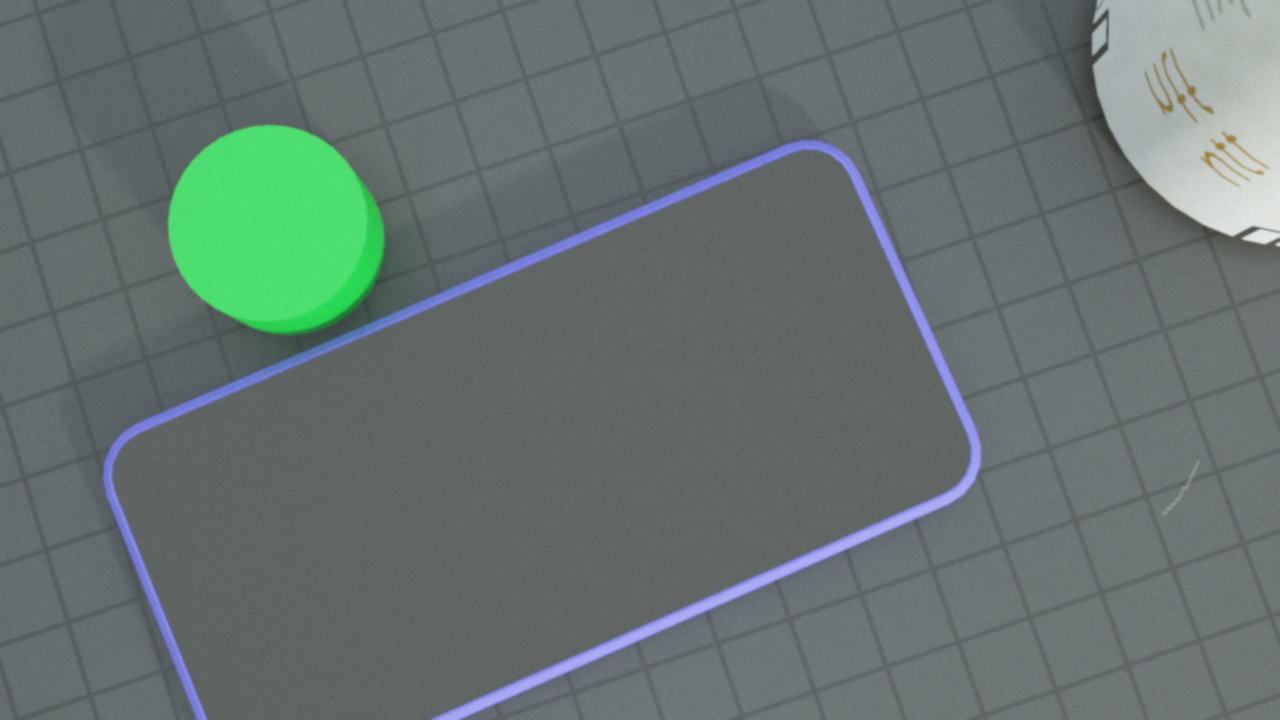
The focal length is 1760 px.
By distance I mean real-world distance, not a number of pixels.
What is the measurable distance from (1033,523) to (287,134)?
154mm

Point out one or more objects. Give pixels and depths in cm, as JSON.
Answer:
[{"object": "phone", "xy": [547, 457], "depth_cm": 31.9}]

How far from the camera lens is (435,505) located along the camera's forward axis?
0.318 m

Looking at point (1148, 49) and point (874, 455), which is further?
point (874, 455)

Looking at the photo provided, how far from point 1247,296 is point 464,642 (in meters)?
0.159

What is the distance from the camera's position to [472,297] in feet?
1.056

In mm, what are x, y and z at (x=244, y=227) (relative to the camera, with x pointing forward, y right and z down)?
(310, -70, -23)

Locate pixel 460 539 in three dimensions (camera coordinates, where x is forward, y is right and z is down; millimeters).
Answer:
(317, -32, 32)

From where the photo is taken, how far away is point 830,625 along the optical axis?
0.324m

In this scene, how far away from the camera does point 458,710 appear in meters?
0.315

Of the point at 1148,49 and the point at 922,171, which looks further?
the point at 922,171

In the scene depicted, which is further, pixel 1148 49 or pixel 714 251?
pixel 714 251

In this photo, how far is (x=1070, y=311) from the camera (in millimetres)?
330

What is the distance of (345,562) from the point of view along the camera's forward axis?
317 millimetres

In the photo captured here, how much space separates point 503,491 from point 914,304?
83mm

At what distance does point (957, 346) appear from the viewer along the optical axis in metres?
0.329

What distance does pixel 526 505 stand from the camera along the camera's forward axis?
1.044 ft

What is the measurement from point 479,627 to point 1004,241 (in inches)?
4.78
